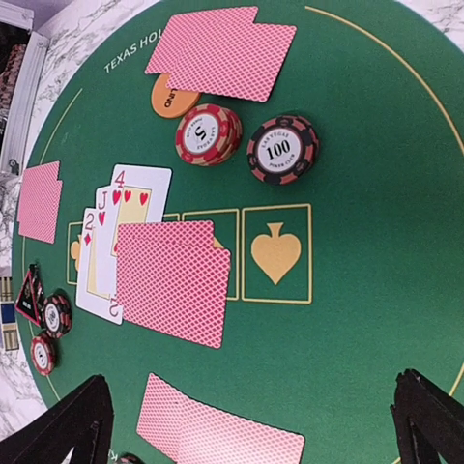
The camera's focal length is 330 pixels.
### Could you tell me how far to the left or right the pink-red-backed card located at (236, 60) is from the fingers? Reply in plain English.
Maybe 0.011 meters to the left.

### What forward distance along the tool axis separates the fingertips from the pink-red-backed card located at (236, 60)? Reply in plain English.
Approx. 0.181 meters.

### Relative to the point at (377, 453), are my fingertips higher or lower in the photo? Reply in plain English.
The fingertips are higher in the photo.

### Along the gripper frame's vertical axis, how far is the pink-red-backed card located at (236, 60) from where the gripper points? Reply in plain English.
Move 0.101 meters up.

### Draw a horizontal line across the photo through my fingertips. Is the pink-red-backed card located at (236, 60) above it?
Yes.

